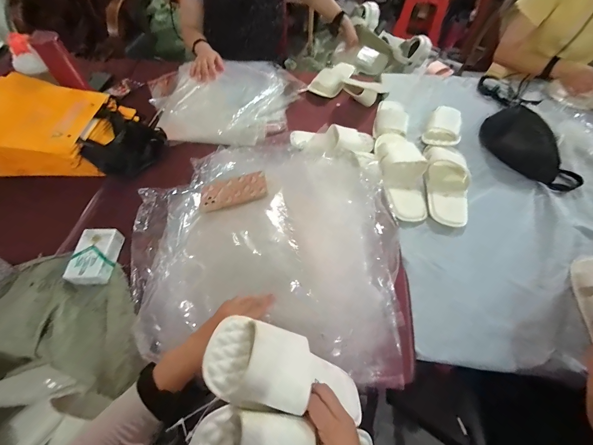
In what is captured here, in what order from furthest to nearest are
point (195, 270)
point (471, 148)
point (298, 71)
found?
point (298, 71) > point (471, 148) > point (195, 270)

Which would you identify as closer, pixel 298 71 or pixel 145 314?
pixel 145 314

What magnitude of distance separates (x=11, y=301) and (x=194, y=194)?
0.387 metres

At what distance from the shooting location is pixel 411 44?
40.90 inches

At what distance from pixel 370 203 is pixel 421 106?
582 millimetres

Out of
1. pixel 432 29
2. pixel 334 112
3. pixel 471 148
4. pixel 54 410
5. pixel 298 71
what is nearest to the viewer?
pixel 54 410

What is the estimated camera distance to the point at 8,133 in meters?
0.656

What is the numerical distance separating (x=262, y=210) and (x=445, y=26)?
241.3cm

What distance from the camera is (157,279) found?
0.509 metres

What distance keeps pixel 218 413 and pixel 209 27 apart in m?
1.253

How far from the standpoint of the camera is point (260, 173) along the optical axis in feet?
2.118

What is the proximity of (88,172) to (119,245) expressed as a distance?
22.6 centimetres

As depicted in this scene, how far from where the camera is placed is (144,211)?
0.609 metres

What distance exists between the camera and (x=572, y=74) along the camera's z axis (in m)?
0.830

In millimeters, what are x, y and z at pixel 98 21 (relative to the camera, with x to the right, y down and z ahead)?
(-967, -985, 1325)

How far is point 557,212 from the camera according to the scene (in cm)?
62.7

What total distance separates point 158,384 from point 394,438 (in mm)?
866

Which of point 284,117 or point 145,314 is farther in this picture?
point 284,117

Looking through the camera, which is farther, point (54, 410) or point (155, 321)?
point (54, 410)

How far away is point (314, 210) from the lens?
53.0 cm

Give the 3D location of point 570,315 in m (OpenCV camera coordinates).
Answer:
(0.513, 0.174, 0.508)

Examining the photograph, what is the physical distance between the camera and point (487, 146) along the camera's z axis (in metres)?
0.750

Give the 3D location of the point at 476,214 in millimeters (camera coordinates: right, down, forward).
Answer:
(420, -18, 632)
